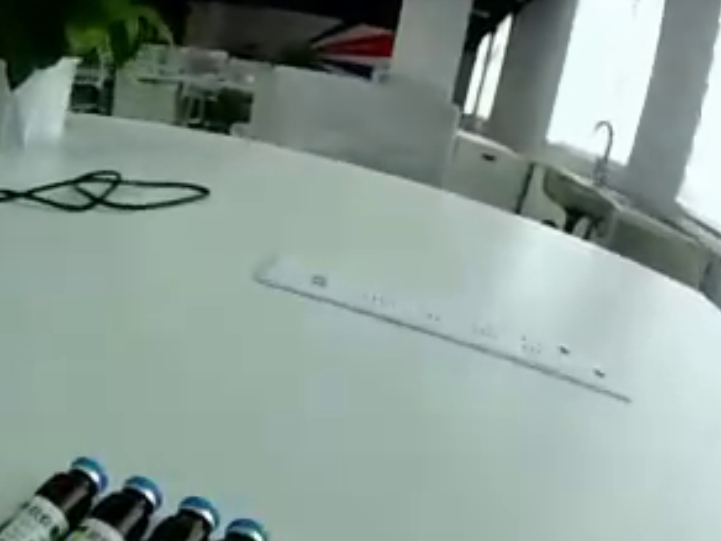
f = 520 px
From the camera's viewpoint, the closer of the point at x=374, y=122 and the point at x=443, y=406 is the point at x=443, y=406.
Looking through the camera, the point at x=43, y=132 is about 2 feet away.
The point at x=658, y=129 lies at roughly 7 feet from the camera.
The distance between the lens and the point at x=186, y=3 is 18 feet.
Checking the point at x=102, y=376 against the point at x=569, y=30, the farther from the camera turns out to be the point at x=569, y=30.
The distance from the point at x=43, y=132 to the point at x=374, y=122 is 3 feet.
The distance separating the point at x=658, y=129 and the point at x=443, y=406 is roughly 8 feet.
